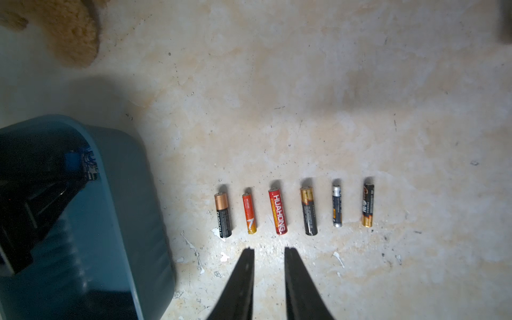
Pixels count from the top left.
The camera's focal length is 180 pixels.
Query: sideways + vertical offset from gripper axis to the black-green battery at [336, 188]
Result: It's 0.08 meters right and 0.03 meters down in the gripper's frame.
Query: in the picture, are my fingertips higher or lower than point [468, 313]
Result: The fingertips are higher in the picture.
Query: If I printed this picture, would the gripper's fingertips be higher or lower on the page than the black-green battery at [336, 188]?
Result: In the picture, the gripper's fingertips appear lower than the black-green battery at [336, 188].
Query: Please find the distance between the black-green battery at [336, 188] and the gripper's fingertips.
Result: Around 0.13 meters, I'd say.
